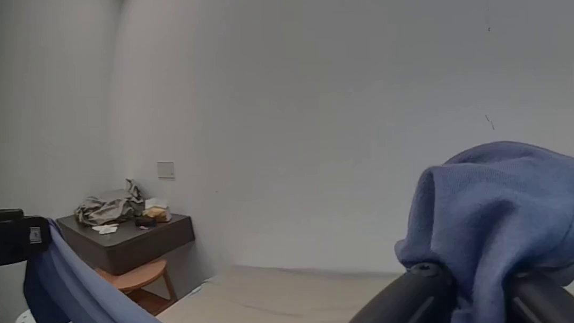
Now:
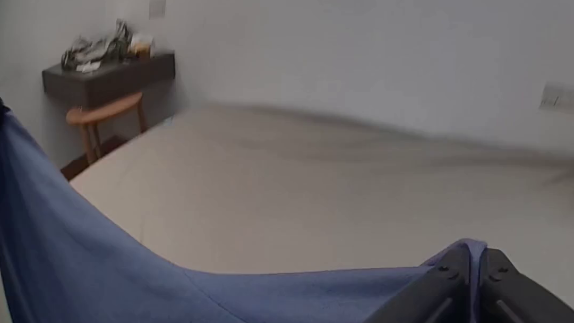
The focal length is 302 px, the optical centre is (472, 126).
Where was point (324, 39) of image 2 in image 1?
[339, 200]
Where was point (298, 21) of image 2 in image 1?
[310, 185]
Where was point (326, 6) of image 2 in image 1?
[335, 167]
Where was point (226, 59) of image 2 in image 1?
[244, 224]
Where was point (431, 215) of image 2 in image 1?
out of view
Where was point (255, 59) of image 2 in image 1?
[273, 223]
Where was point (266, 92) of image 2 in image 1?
[291, 255]
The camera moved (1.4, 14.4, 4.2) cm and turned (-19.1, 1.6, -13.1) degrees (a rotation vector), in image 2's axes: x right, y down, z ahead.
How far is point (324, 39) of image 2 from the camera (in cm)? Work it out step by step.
Match in image 1: (339, 200)
Lens distortion: too large to triangulate
Depth ≈ 114.4 cm
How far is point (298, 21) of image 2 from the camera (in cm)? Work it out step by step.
Match in image 1: (310, 185)
Lens distortion: too large to triangulate
Depth ≈ 110.4 cm
